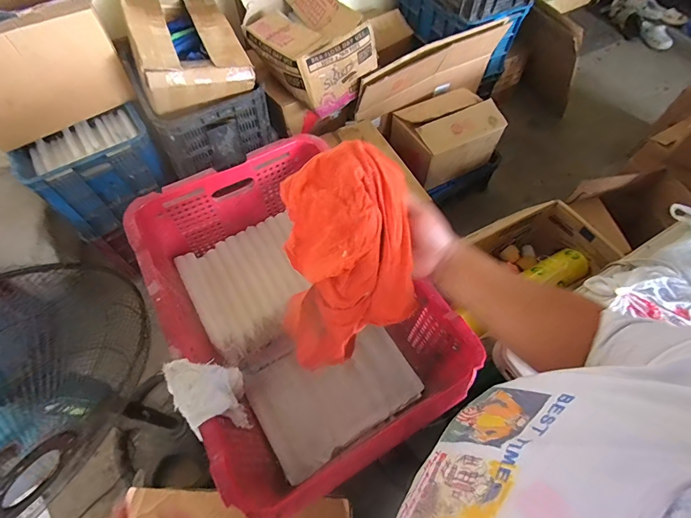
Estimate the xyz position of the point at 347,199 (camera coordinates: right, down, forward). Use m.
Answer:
(0.002, -0.056, 0.348)

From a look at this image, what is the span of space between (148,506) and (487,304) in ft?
1.990

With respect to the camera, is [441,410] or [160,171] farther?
[160,171]

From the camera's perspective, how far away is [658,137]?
4.439 feet

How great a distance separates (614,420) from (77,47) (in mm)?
1430

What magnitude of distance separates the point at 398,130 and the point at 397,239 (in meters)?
1.185

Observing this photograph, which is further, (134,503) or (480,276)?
(134,503)

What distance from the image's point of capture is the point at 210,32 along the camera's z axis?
1.184 metres

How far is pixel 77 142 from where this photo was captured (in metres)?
1.189

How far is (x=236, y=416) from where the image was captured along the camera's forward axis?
51.8cm

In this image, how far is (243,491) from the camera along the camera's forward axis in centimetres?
41.4

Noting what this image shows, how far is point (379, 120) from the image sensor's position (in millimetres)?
1460

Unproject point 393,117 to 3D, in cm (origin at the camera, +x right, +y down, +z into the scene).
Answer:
(19.2, -56.5, 146.7)

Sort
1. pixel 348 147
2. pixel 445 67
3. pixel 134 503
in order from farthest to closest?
pixel 445 67 → pixel 134 503 → pixel 348 147

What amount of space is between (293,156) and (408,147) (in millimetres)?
876

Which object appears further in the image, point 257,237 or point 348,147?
point 257,237

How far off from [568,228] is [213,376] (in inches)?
38.34

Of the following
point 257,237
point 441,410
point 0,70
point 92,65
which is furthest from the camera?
point 92,65

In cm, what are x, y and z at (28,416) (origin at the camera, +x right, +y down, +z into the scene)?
(-50.6, 25.0, 58.4)

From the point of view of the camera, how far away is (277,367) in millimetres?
752

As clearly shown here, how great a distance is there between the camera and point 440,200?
161.0cm

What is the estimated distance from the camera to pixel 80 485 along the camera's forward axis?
3.967 feet

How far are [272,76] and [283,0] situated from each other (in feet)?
1.096
